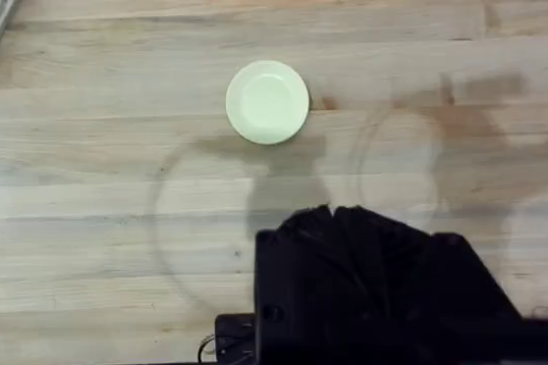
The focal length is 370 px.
Question: How much jaw opening does the cream plate require?
Answer: It's about 0.115 meters across.

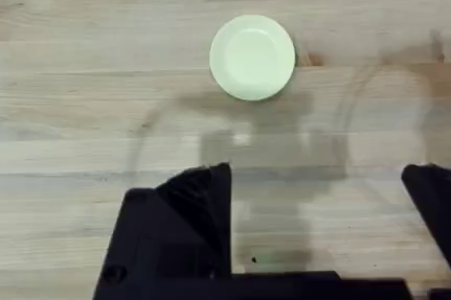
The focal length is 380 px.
Question: How much jaw opening does the pale cream plate require?
Answer: It's about 0.115 meters across.

